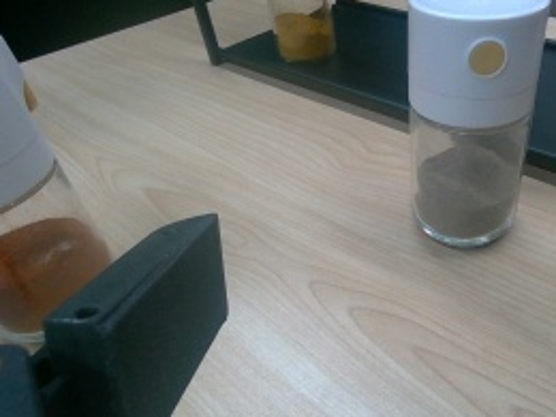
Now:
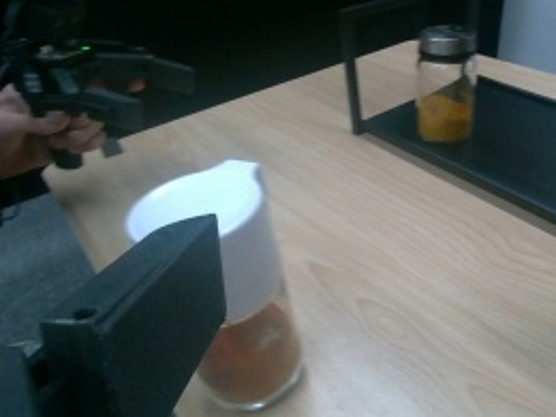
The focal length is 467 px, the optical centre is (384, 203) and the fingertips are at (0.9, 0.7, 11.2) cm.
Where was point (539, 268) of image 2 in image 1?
[395, 165]
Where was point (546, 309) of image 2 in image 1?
[398, 201]
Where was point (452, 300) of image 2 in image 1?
[300, 205]
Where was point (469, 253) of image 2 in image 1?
[323, 160]
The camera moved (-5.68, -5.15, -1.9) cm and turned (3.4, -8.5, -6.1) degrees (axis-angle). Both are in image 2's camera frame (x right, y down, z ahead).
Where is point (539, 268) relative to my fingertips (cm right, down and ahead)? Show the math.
Same point in image 1: (395, 165)
Lens distortion: small
Without the rotation = (395, 165) rotated by (-3.4, 8.5, 6.1) degrees = (467, 198)
Disparity in x = 467 - 539 = -72 px
Pixels from centre = 467 - 384 = 83 px
Depth = (focal length · move right - pixels from centre · move ahead) / disparity = (467 · (-5.68) - 83 · (-1.9)) / (-72) = (-2652.56 - (-157.7)) / (-72) = -2494.86 / (-72) = 34.7 cm
Right of the camera = (x - centre x) · depth / focal length = (539 - 384) · 34.7 / 467 = 11.5 cm
Down from the camera = (y - centre y) · depth / focal length = (268 - 203) · 34.7 / 467 = 4.8 cm
Offset = (right, down, depth) - fingertips = (11.5, 4.8, 34.7) - (0.9, 0.7, 11.2) = (10.6, 4.1, 23.5) cm
Between the fingers? no
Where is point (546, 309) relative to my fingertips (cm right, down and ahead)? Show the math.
Same point in image 1: (398, 201)
Lens distortion: small
Without the rotation = (398, 201) rotated by (-3.4, 8.5, 6.1) degrees = (467, 234)
Disparity in x = 467 - 546 = -79 px
Pixels from centre = 467 - 384 = 83 px
Depth = (focal length · move right - pixels from centre · move ahead) / disparity = (467 · (-5.68) - 83 · (-1.9)) / (-79) = (-2652.56 - (-157.7)) / (-79) = -2494.86 / (-79) = 31.6 cm
Right of the camera = (x - centre x) · depth / focal length = (546 - 384) · 31.6 / 467 = 11.0 cm
Down from the camera = (y - centre y) · depth / focal length = (309 - 203) · 31.6 / 467 = 7.2 cm
Offset = (right, down, depth) - fingertips = (11.0, 7.2, 31.6) - (0.9, 0.7, 11.2) = (10.1, 6.5, 20.4) cm
Between the fingers? no
